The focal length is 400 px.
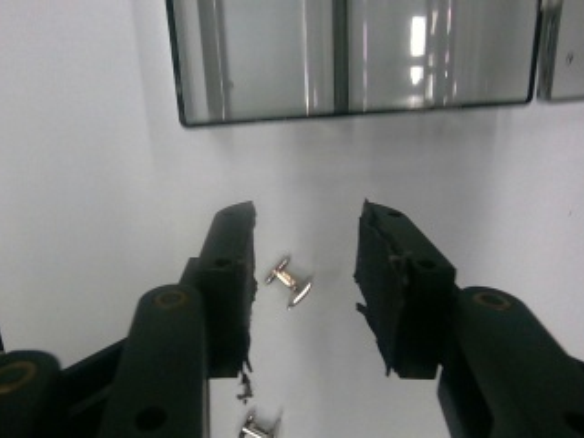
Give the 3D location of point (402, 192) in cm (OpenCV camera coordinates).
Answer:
(5.3, -1.3, 19.4)

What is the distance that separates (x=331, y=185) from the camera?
18.9cm

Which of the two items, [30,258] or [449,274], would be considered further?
[30,258]

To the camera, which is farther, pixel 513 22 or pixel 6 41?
pixel 513 22

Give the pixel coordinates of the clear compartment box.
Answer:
(351, 59)

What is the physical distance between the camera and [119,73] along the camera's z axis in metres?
0.165

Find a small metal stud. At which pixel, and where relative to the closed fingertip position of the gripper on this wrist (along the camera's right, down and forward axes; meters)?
(289, 280), offset (-0.003, 0.024, 0.085)

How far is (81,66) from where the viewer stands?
0.533 feet

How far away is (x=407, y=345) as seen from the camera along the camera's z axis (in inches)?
3.06

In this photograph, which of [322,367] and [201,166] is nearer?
[201,166]

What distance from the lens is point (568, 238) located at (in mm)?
211

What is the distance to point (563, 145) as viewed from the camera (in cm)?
19.7

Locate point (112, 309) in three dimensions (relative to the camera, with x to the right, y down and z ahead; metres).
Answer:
(-0.090, 0.045, 0.193)

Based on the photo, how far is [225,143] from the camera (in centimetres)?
17.8

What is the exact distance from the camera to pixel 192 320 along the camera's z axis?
64mm

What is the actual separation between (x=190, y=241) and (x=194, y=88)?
0.071 metres

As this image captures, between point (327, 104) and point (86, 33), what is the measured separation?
0.106 metres

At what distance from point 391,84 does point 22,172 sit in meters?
0.170

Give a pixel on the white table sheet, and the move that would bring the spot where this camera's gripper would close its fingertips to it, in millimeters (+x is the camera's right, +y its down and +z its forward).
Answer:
(64,183), offset (-106, -23, 62)

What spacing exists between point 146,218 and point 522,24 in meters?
0.189
